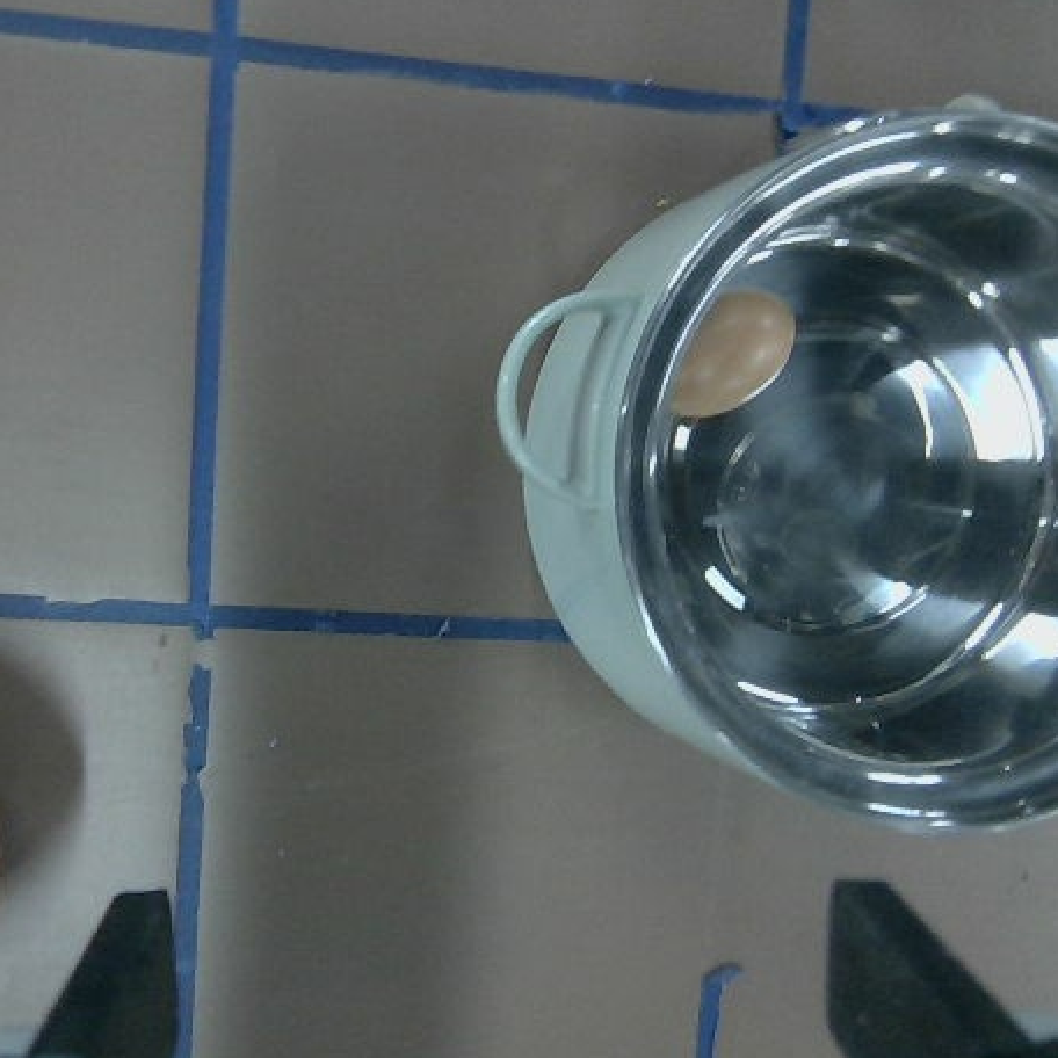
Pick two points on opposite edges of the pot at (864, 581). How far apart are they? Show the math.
Real size ≈ 21.3 cm
Opposite edges: (821, 138), (821, 801)
Size in pixels = 801 - 138 = 663 px
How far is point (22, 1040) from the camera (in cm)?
45.8
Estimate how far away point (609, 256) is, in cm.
46.5
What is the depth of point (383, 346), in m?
0.46
